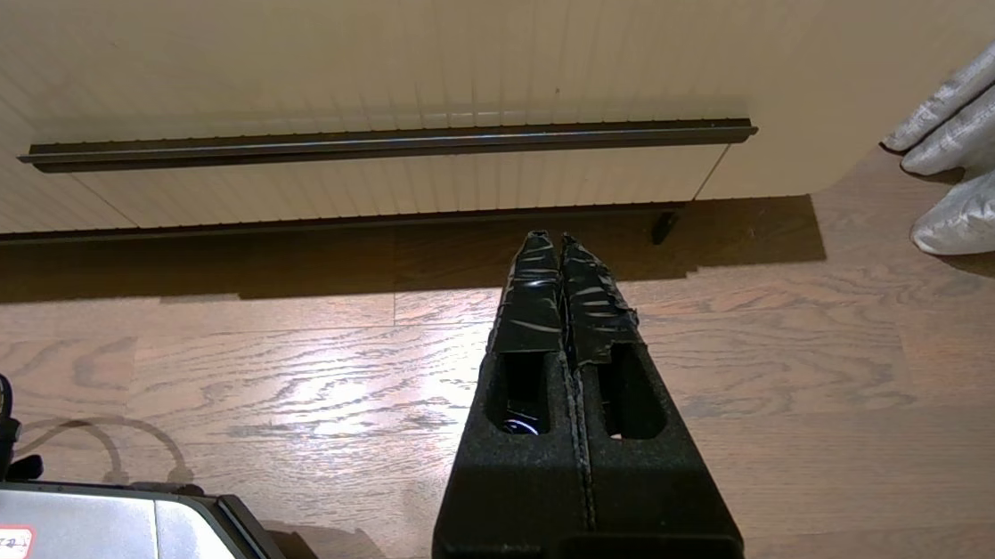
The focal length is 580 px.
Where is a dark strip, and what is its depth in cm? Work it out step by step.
Position in the image: (272, 149)
Opposite edges: (19, 159), (757, 131)
Apparent size = sqrt((757 - 19)**2 + (159 - 131)**2) = 739 px
Physical size ~ 59.0 cm
Depth = focal length * physical size / apparent size = 580 * 59.0 / 739 = 46.3 cm
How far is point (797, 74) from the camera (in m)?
0.424
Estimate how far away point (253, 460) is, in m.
0.641
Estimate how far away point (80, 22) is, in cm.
34.6
